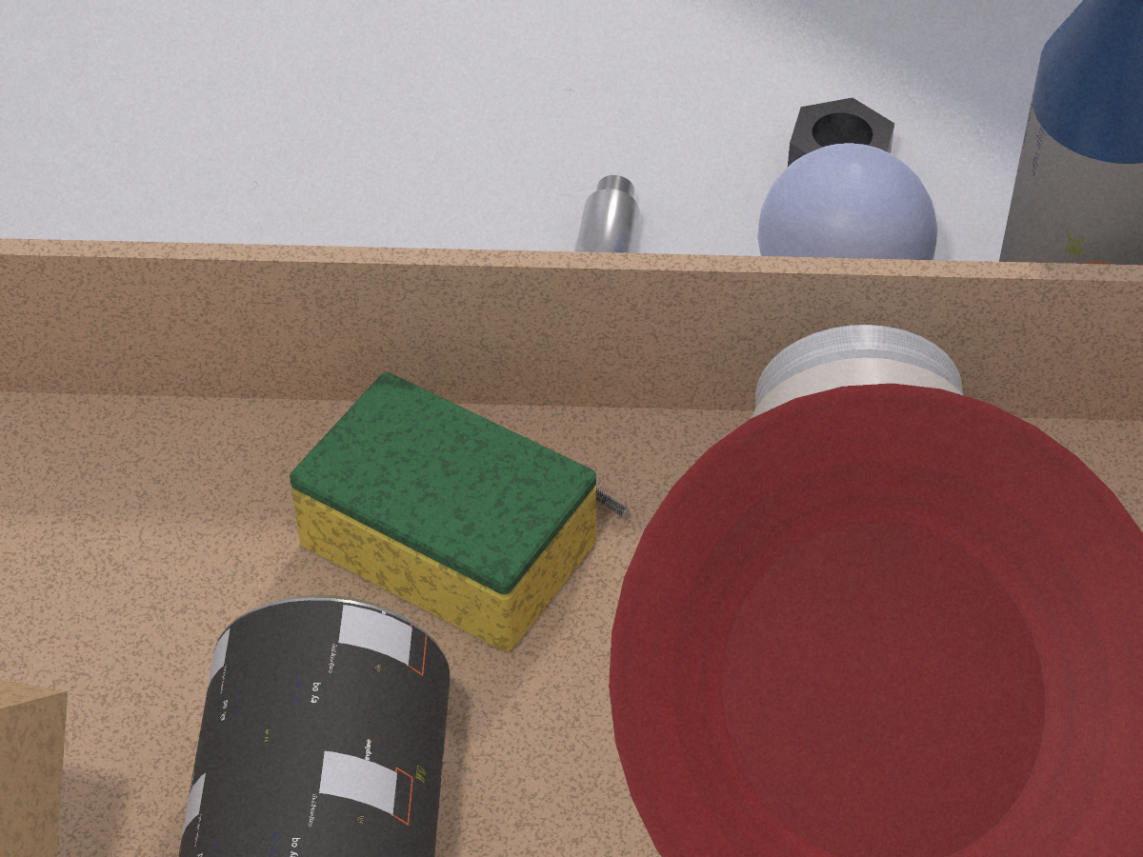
[request] Depth of the plug at (610, 218) from the viewer in cm? No need to be exact. Digits only.
[reply] 85
[request] Work out how far the plate at (884, 641) is from the camera's viewpoint. (in cm) No need to be exact. Digits only.
[reply] 66
[request] Depth to the sponge at (446, 509), please. (in cm) No need to be exact. Digits only.
[reply] 73
[request] Estimate, in the real 3D scene, the distance from the plug at (610, 218) to the spot at pixel (724, 86). (in cm) No need to be exact. Digits only.
[reply] 12
[request] I'd like the distance from the camera to the ball at (848, 208). (in cm) No need to be exact. Digits only.
[reply] 80
[request] Distance from camera: which is greater, the spot at pixel (134, 313) or the spot at pixel (269, 59)?
[reply] spot at pixel (269, 59)
[request] Which of the spot at pixel (724, 86) or the spot at pixel (10, 463) is the shorter distance from the camera?
[reply] spot at pixel (10, 463)
[request] What depth does the camera see the spot at pixel (402, 49) at in cm? No need to be exact. Digits only.
[reply] 95
